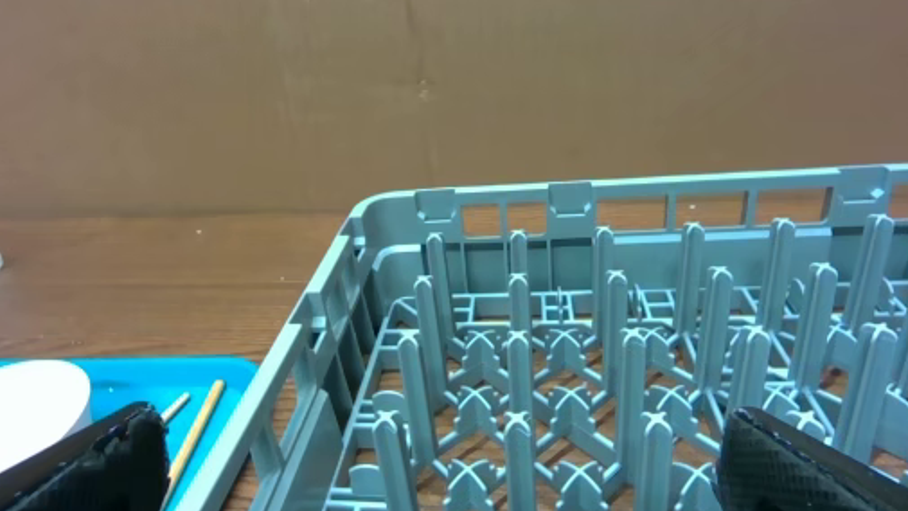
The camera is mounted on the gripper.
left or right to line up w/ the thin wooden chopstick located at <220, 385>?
Should be left.
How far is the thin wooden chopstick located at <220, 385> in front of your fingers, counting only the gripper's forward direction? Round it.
The thin wooden chopstick located at <220, 385>: 24 cm.
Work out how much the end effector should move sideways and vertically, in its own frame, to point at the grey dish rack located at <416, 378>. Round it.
It's 1 cm to the left and 12 cm down in the gripper's frame.
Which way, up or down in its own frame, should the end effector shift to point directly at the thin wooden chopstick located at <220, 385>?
It's down in the gripper's frame.
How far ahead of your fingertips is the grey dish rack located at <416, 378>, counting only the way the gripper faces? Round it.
16 cm more.
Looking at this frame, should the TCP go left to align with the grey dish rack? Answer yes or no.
Yes.
